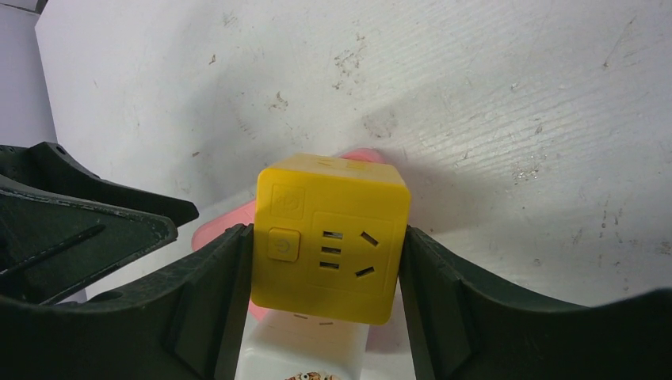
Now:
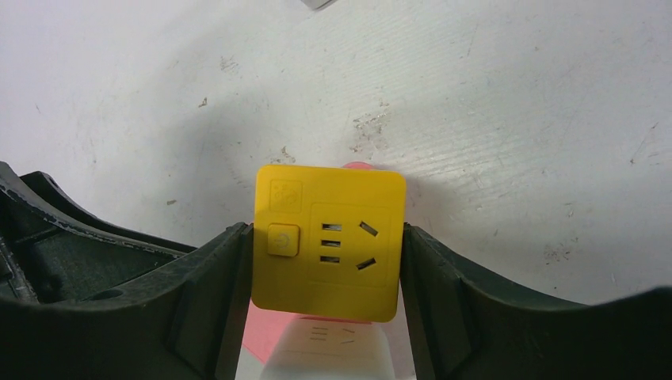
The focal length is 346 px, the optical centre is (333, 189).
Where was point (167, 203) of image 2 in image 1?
[193, 155]
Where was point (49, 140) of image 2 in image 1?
[105, 110]
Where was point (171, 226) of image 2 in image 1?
[197, 175]
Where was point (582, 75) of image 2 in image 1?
out of view
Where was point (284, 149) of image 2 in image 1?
[278, 94]
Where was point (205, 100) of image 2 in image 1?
[214, 57]
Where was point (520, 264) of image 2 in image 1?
[489, 186]
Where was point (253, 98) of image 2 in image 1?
[251, 49]
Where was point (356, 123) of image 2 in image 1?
[336, 60]
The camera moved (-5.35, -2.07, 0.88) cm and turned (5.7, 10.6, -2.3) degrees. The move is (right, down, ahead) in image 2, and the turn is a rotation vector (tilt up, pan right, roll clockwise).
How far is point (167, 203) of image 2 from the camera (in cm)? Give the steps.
Same point in image 1: (193, 155)
Lens distortion: small
Without the rotation = (193, 155) rotated by (-5.7, -10.6, 2.3) degrees = (114, 180)
Disparity in x = 114 - 167 = -53 px
Pixels from centre = 114 - 333 = -219 px
Depth = (focal length * move right - pixels from centre * move ahead) / disparity = (346 * (-5.35) - (-219) * 0.88) / (-53) = (-1851.1 - (-192.72)) / (-53) = -1658.38 / (-53) = 31.3 cm
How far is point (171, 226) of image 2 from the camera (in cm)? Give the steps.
Same point in image 1: (197, 175)
Lens distortion: small
Without the rotation = (197, 175) rotated by (-5.7, -10.6, 2.3) degrees = (116, 202)
Disparity in x = 116 - 171 = -55 px
Pixels from centre = 116 - 333 = -217 px
Depth = (focal length * move right - pixels from centre * move ahead) / disparity = (346 * (-5.35) - (-217) * 0.88) / (-55) = (-1851.1 - (-190.96)) / (-55) = -1660.14 / (-55) = 30.2 cm
